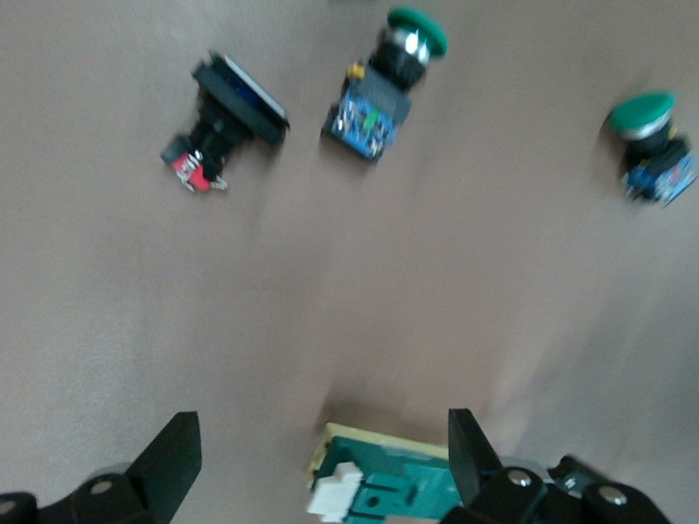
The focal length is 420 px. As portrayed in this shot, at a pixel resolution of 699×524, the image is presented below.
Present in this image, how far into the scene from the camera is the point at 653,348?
1.271 feet

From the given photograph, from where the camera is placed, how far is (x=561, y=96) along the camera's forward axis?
0.292 meters

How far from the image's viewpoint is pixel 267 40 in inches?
8.96

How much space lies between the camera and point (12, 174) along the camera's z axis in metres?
0.208

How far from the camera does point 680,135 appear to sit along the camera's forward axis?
30.2 centimetres

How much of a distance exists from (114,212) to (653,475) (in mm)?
549

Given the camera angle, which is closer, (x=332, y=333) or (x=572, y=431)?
(x=332, y=333)

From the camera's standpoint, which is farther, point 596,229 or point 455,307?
point 596,229

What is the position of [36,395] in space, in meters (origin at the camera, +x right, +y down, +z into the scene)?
(-0.178, 0.075, 0.237)

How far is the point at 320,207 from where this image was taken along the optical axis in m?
0.259

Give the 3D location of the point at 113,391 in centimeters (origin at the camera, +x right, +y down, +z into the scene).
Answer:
(-14.2, 7.6, 24.9)

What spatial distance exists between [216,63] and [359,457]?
24.4 centimetres

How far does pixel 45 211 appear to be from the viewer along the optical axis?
8.51 inches

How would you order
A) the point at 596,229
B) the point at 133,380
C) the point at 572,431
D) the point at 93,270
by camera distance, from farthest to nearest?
the point at 572,431 > the point at 596,229 > the point at 133,380 > the point at 93,270

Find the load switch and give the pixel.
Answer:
(382, 489)

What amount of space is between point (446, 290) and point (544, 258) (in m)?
0.086

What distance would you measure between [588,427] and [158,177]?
410 mm

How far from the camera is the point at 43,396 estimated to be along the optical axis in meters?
0.238
